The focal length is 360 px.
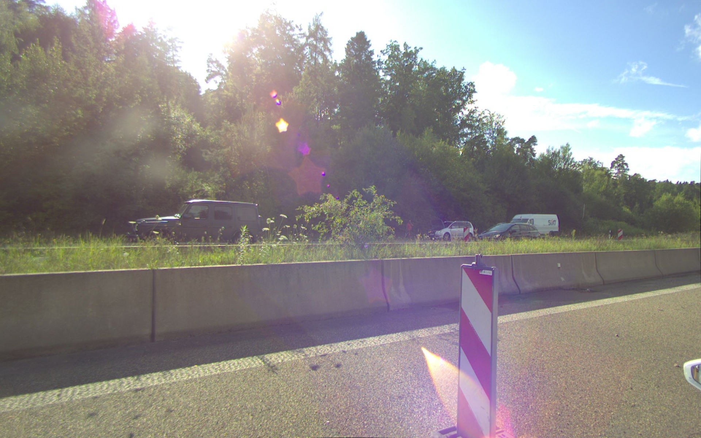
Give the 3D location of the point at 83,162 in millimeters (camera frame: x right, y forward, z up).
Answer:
(-16842, 22412, 3537)

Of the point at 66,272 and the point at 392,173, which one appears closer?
the point at 66,272

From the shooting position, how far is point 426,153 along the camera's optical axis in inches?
1387

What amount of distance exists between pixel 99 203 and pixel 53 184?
2.47 m

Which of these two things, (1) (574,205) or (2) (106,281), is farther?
(1) (574,205)

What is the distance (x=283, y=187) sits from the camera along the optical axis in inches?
1146

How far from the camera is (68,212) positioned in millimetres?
21219

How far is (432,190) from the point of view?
32676 mm

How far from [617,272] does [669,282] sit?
3.65 feet

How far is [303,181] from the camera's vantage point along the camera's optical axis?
3012cm

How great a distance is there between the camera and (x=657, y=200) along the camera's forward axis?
65.6m

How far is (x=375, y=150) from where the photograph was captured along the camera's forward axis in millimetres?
32709

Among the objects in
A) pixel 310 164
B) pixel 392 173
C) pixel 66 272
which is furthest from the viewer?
pixel 392 173

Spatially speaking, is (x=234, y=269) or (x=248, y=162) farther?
(x=248, y=162)

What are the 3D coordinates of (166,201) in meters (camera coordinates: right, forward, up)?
(-13.05, 25.13, 1.35)

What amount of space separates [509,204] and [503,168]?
4.47 metres

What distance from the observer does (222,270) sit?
4.94 m

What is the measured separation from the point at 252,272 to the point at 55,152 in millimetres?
22673

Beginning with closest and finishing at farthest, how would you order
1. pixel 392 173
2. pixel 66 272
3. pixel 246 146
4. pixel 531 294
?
pixel 66 272 < pixel 531 294 < pixel 246 146 < pixel 392 173

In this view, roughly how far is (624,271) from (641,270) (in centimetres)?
101

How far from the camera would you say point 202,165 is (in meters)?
37.6

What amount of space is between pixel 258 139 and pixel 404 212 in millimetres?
14448

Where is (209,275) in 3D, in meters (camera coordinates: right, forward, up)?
(-1.94, 4.85, -0.70)
